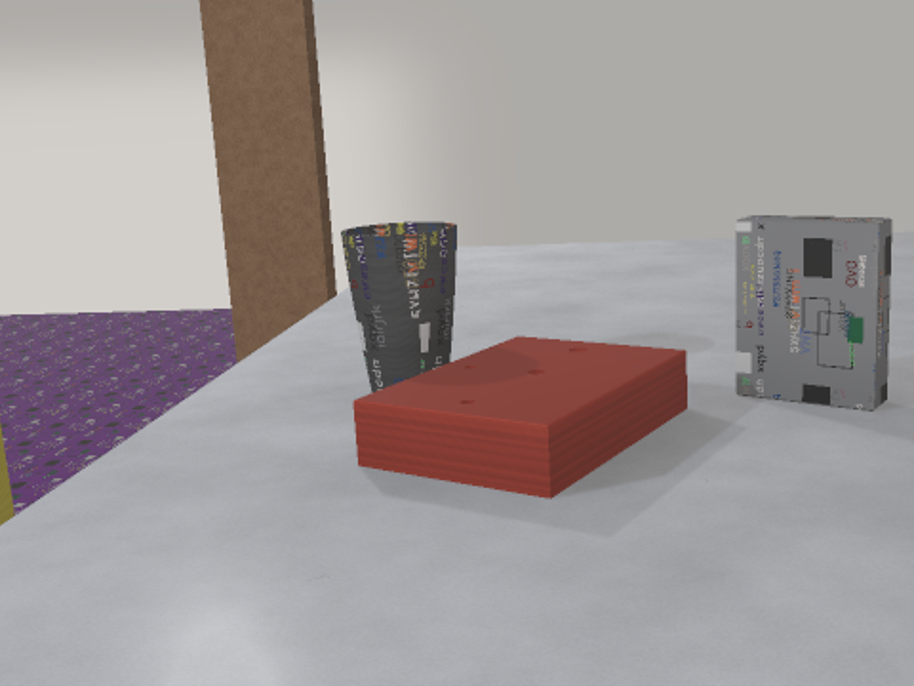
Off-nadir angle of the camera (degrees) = 78
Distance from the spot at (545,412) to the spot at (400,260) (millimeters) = 112
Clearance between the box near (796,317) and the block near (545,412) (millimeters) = 25
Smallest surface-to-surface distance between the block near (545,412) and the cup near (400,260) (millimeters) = 22
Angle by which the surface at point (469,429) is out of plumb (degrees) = 0
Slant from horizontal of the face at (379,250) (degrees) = 86
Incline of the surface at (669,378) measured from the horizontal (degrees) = 90
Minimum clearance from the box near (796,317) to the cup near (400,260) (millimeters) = 107
